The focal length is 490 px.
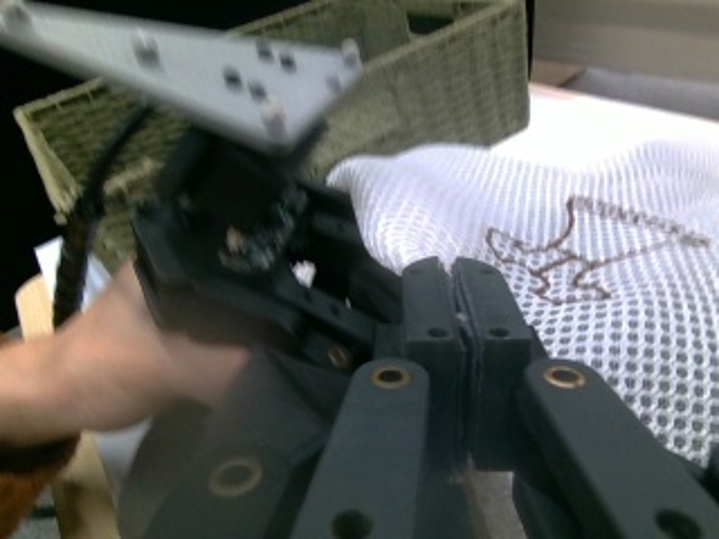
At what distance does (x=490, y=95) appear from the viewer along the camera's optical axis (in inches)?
16.50

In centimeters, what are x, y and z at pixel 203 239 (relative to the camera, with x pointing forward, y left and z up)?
(15.9, 4.9, 1.0)

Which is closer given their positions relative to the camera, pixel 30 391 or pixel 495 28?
pixel 30 391

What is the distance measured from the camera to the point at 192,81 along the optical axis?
12.3cm

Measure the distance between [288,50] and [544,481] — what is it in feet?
0.44

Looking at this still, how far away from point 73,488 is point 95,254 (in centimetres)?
13.7

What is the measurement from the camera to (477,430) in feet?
0.26

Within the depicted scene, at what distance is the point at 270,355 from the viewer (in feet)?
0.52

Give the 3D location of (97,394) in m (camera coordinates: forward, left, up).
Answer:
(0.185, 0.094, -0.045)

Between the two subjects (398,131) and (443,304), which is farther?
(398,131)

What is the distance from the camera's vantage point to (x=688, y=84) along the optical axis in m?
1.34

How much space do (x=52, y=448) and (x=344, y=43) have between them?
0.53 meters

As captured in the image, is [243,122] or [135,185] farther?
[135,185]

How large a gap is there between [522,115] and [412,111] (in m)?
0.13

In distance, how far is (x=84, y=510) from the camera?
0.935ft

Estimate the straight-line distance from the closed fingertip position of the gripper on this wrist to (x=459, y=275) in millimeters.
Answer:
10

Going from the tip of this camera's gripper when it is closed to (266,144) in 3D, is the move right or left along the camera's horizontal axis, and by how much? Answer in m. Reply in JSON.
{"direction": "left", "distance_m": 0.041}

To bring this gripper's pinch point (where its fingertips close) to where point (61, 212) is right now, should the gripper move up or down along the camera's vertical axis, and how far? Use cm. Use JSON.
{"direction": "up", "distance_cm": 3.7}

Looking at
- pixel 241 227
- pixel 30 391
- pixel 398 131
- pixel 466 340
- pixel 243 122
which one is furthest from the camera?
pixel 398 131

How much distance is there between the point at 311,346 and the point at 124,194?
189mm

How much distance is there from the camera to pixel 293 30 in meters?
0.56

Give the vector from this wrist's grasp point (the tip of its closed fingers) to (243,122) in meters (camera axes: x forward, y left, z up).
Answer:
(0.009, 0.047, 0.042)

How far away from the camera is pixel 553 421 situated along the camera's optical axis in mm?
60

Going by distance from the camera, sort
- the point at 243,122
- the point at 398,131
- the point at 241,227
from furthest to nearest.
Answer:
the point at 398,131
the point at 241,227
the point at 243,122

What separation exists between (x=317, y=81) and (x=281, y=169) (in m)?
0.03

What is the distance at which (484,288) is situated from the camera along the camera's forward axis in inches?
3.65

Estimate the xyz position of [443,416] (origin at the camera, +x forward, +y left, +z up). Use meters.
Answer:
(0.081, -0.014, -0.025)
